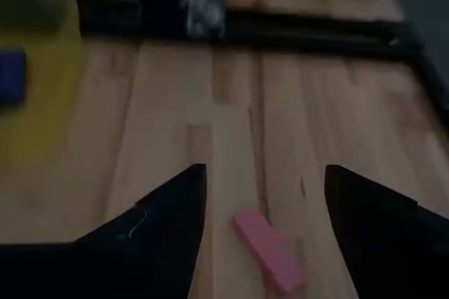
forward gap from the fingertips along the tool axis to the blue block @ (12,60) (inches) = 10.9
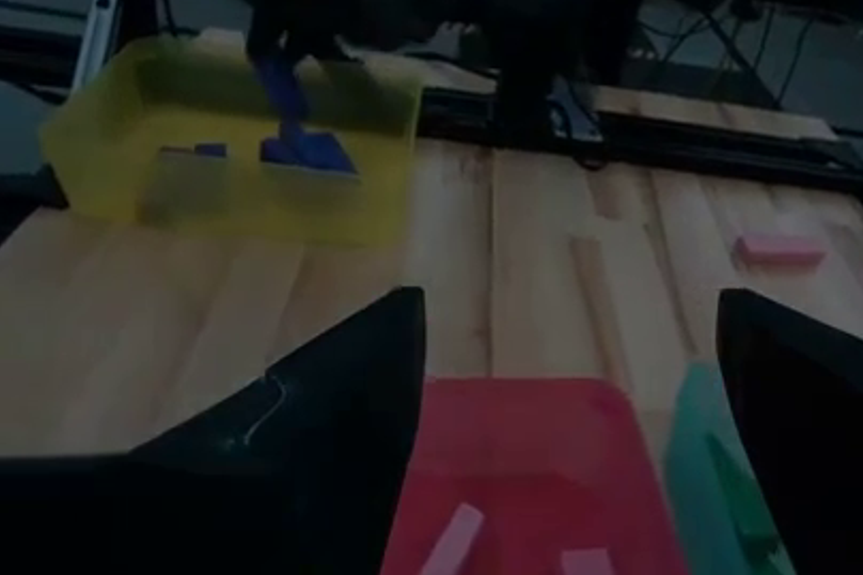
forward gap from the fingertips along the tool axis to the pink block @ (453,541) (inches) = 6.0
